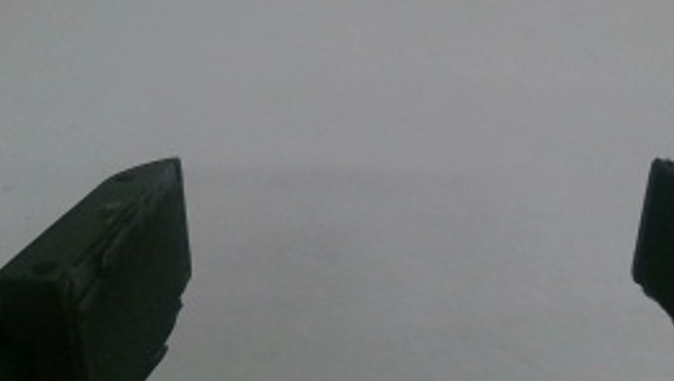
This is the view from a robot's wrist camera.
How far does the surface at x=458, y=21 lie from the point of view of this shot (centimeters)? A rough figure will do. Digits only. 27
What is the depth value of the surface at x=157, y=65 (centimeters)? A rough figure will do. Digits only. 23
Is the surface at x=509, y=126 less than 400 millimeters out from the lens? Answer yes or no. yes
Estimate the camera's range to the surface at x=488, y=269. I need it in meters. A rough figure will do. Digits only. 0.18
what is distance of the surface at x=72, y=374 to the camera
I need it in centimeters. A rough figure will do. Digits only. 7
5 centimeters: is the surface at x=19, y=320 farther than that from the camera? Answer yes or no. yes
